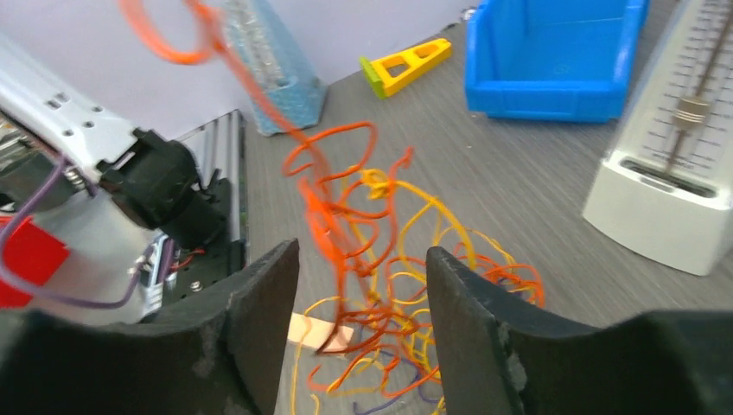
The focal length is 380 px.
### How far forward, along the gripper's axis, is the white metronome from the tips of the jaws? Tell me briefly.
0.08 metres forward.

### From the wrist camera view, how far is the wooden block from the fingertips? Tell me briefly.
Estimated at 0.20 metres.

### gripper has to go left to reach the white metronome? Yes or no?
No.

